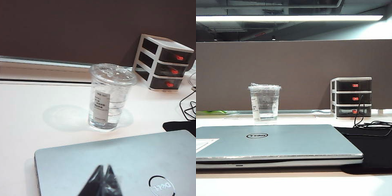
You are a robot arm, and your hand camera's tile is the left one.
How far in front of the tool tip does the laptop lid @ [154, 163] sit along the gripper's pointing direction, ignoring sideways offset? Estimated 16.7 cm.
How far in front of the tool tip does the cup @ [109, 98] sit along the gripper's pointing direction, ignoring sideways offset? Estimated 25.1 cm.
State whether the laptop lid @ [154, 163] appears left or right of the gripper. From what I can see, right.
